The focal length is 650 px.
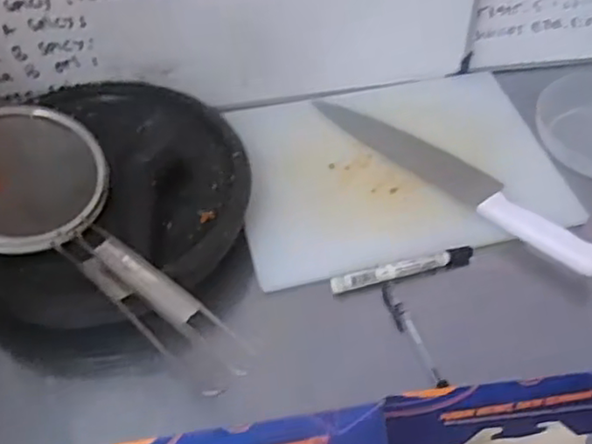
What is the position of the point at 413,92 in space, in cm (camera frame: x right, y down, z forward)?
(14.7, -16.2, 80.1)

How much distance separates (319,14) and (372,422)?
49.0 centimetres

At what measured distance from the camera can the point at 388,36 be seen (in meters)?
0.754

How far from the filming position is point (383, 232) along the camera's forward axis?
653 mm

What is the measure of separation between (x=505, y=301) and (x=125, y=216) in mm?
373

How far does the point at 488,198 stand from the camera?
657 mm

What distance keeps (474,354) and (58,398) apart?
1.218ft

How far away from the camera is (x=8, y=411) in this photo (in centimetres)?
55.0

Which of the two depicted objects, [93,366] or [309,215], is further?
[309,215]

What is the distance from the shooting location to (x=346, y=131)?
73.9 centimetres

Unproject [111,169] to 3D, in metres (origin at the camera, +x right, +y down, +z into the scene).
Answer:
(-0.179, -0.051, 0.640)

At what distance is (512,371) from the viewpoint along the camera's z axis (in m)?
0.594

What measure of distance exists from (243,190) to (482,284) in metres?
0.252

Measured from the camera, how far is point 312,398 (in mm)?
583

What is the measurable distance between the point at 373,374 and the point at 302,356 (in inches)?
2.66

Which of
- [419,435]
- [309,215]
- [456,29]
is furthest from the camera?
[456,29]

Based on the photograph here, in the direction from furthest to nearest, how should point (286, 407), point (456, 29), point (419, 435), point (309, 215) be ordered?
point (456, 29), point (309, 215), point (286, 407), point (419, 435)

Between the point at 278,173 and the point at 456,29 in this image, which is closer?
the point at 278,173

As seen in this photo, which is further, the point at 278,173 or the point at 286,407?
the point at 278,173

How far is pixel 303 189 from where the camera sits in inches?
26.80

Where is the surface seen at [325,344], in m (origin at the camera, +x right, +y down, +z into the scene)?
(0.028, 0.114, 0.597)

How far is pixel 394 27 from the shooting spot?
2.450ft

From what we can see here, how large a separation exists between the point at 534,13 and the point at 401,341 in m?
0.459
